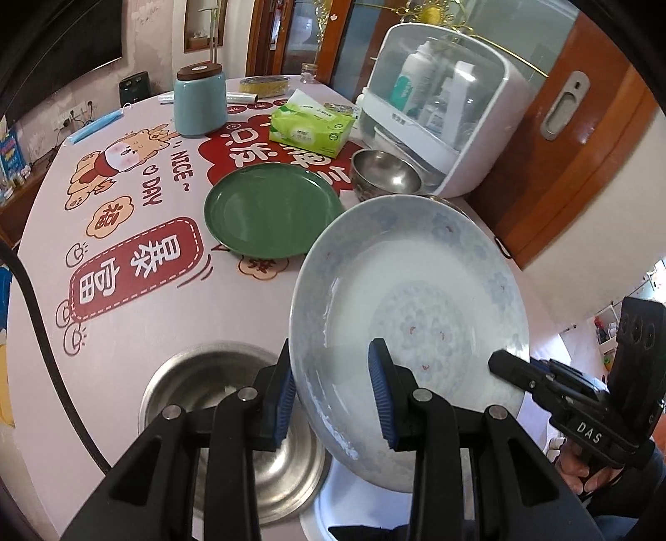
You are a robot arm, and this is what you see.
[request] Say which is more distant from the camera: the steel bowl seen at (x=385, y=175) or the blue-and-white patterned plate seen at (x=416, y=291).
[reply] The steel bowl
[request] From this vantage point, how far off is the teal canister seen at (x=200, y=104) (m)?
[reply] 0.331 m
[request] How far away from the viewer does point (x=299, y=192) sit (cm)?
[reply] 33.6 cm
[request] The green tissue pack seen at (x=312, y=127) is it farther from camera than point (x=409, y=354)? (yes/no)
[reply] Yes
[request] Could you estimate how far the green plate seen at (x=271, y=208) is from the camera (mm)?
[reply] 316 mm
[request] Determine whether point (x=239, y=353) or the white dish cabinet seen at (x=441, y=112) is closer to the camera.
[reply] Point (x=239, y=353)
